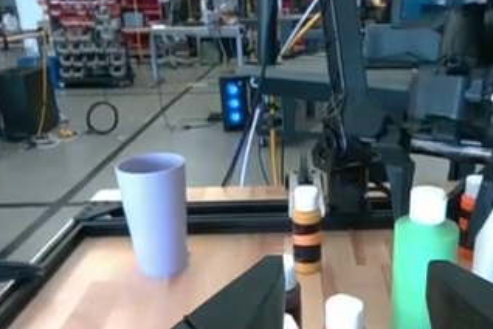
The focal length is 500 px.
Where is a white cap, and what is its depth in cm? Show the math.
Pixel: (343, 308)
Edge pixels: (324, 317), (363, 317)
Size in pixels = 363 - 324 = 39 px
True size: about 2.7 cm
Depth = focal length * true size / size in pixels = 500 * 2.7 / 39 = 34.6 cm
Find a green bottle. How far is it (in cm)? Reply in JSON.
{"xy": [425, 233], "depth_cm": 38.2}
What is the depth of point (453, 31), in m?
0.43
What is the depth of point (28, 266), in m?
0.55
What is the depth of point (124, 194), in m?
0.55
